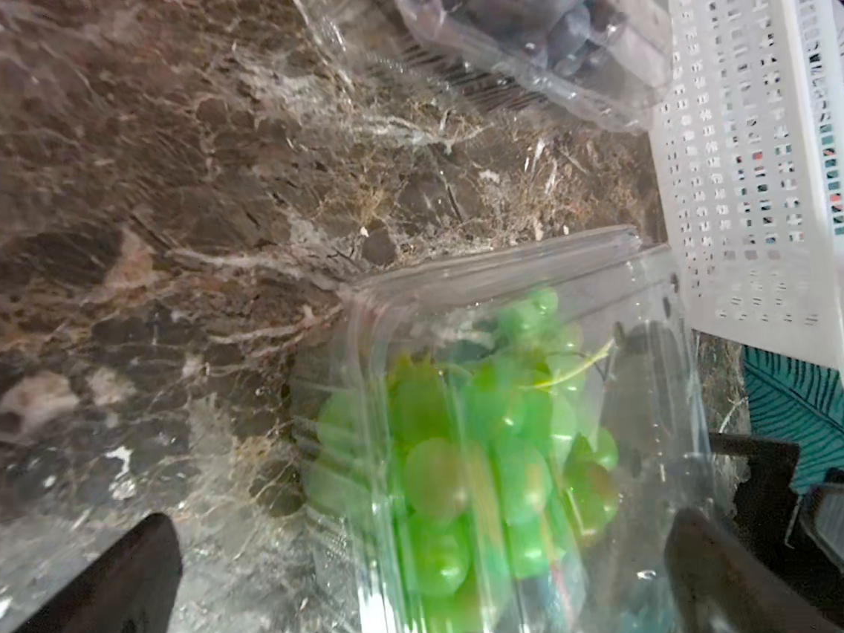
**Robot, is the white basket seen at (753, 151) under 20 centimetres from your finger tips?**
no

